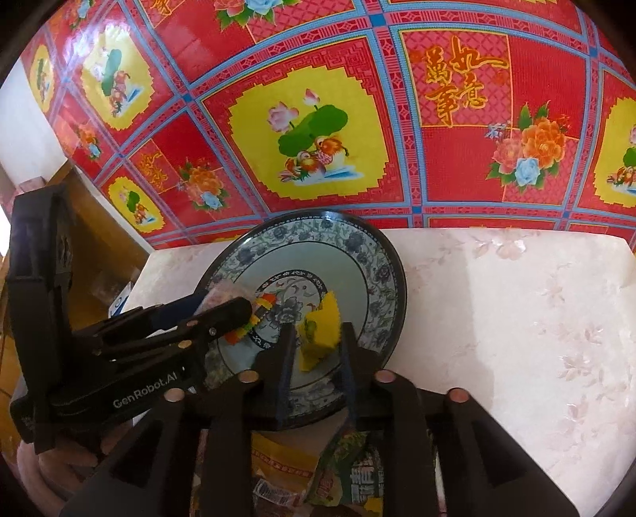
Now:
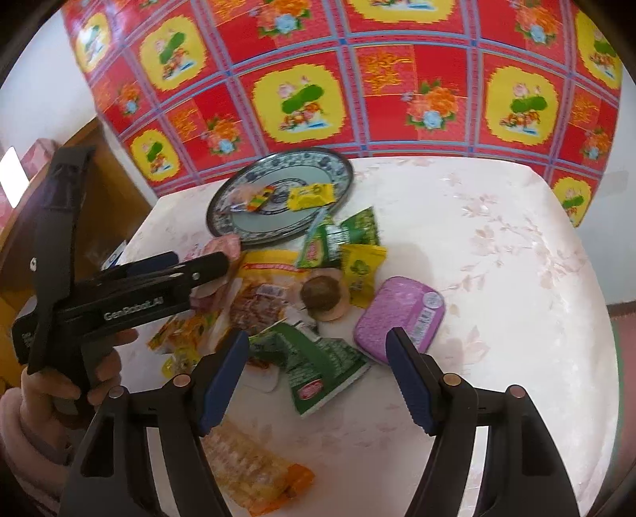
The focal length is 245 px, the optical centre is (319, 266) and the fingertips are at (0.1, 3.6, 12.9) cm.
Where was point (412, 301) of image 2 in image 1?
out of view
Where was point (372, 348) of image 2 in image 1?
out of view
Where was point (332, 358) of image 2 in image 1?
out of view
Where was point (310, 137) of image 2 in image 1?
[330, 192]
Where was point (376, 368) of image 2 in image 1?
out of view
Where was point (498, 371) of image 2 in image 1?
out of view
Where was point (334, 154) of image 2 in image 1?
[369, 231]
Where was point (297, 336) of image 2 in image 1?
out of view
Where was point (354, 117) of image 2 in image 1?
[404, 161]
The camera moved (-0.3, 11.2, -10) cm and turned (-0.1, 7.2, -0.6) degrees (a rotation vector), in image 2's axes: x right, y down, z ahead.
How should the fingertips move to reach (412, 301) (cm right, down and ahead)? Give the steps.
In image 1: out of view, so can't triangulate
Estimated depth ~ 14.5 cm
Right of the camera ~ 5.9 cm
Down from the camera ~ 2.2 cm
Offset = (right, down, depth) - fingertips = (5.9, 2.2, 14.5) - (0.1, 3.6, 12.9) = (5.8, -1.4, 1.6) cm
If I closed now, would that point be between the fingertips? no
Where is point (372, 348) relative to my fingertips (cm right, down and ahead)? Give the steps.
In image 1: out of view, so can't triangulate
Estimated depth ~ 13.6 cm
Right of the camera ~ 3.2 cm
Down from the camera ~ 4.9 cm
Offset = (right, down, depth) - fingertips = (3.2, 4.9, 13.6) - (0.1, 3.6, 12.9) = (3.1, 1.3, 0.7) cm
If I closed now, would that point be between the fingertips? maybe
